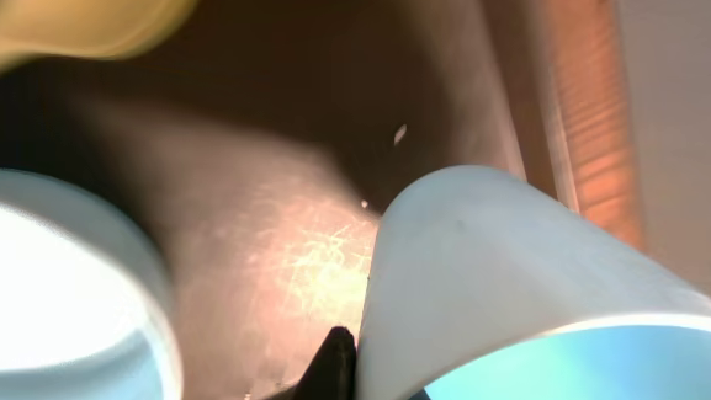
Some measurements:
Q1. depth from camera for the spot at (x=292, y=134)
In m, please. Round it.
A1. 0.15m.

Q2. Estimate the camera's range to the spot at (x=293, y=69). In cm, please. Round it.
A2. 14cm.

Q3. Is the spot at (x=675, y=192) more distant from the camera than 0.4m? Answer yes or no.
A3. No.

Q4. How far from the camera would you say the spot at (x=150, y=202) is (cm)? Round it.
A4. 15cm.

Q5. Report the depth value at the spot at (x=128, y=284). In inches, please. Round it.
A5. 6in.

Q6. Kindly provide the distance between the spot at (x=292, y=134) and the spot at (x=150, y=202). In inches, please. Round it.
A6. 2in.

